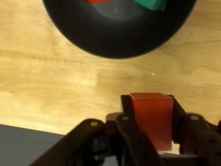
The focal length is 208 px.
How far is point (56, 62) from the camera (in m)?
0.330
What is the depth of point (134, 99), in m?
0.145
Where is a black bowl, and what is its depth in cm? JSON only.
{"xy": [115, 39], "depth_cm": 28.1}
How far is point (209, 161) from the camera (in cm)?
8.3
